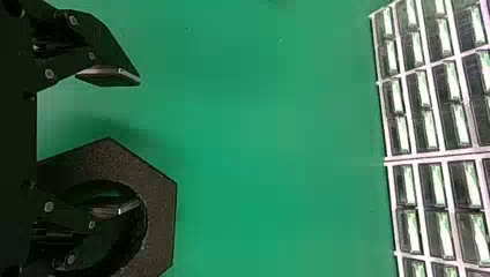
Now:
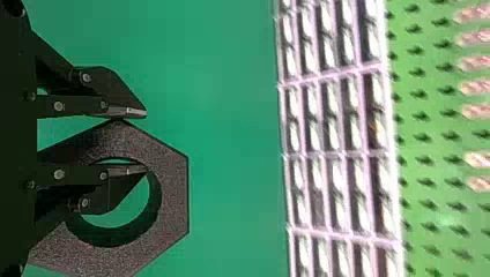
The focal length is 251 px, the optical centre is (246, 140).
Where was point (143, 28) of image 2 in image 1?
[260, 119]
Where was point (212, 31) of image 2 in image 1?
[331, 107]
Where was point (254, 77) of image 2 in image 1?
[379, 154]
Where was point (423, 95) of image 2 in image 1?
out of view
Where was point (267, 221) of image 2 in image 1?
out of view
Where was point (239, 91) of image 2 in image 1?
[363, 175]
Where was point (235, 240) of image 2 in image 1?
out of view
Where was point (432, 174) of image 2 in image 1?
out of view
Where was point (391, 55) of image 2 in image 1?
out of view
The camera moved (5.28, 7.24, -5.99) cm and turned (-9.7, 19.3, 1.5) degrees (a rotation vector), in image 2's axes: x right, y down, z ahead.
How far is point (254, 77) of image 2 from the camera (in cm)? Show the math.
In image 1: (379, 154)
Lens distortion: small
With the camera's turn undone = (379, 154) rotated by (9.7, -19.3, -1.5) degrees = (284, 110)
Disparity in y = 110 - 77 = 33 px
Pixels from centre = 110 - 140 = -30 px
Depth = (focal length * move down - pixels from centre * move ahead) / disparity = (251 * 7.24 - (-30) * (-5.99)) / 33 = (1817.24 - 179.7) / 33 = 1637.54 / 33 = 49.6 cm
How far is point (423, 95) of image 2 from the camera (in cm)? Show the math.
In image 1: out of view, so can't triangulate
Estimated depth: about 55.5 cm
